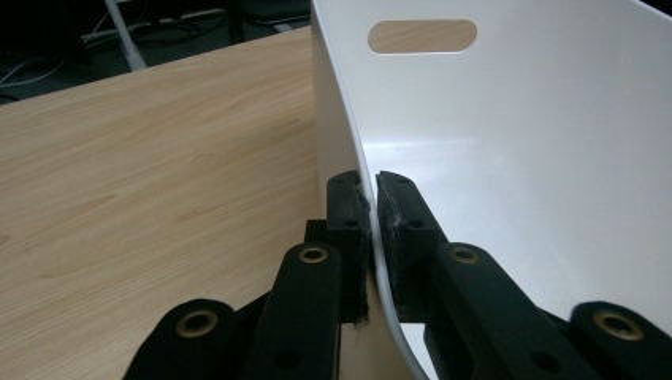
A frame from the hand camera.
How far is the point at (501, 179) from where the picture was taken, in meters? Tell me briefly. In this image, the depth of the point at (501, 179) is roughly 0.286 m.
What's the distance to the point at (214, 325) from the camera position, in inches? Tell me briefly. The distance between the lens and the point at (214, 325) is 2.3 in.
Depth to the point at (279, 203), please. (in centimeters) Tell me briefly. Relative to the camera, the point at (279, 203) sits at a depth of 27.7 cm.
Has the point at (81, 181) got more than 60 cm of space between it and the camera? No
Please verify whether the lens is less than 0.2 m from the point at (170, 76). No
